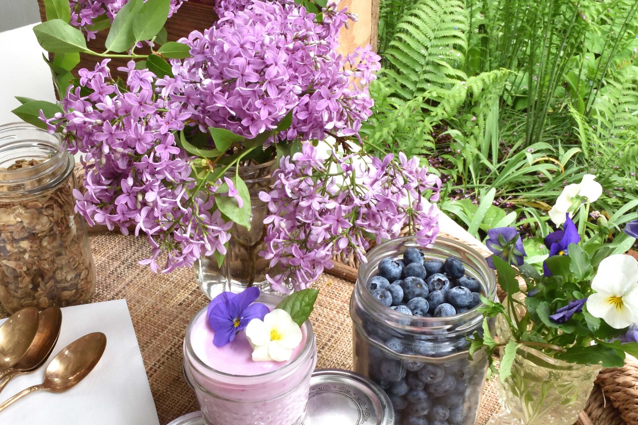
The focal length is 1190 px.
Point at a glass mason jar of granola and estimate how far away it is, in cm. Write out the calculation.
Position in the image: (30, 217)
Edge pixels: (6, 125), (52, 304)
Apparent span = sqrt((52 - 6)^2 + (304 - 125)^2) = 185 px
Real span ≈ 13.7 cm
Distance from the camera = focal length * real span / apparent span = 1190 * 13.7 / 185 = 88.1 cm
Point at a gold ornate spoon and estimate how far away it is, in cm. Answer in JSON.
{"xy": [52, 382], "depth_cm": 85.4}
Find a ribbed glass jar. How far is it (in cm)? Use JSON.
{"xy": [421, 349], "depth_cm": 76.5}
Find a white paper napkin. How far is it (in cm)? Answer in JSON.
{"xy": [41, 416], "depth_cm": 83.8}
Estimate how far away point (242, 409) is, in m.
0.735
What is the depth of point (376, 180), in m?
0.738
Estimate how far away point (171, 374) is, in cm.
88.7
